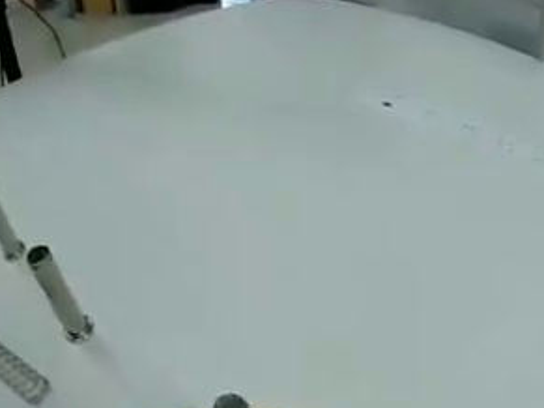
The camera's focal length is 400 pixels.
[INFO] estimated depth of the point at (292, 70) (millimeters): 481
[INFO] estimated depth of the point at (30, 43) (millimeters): 2956
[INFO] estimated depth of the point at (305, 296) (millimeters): 204
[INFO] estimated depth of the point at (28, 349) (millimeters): 166
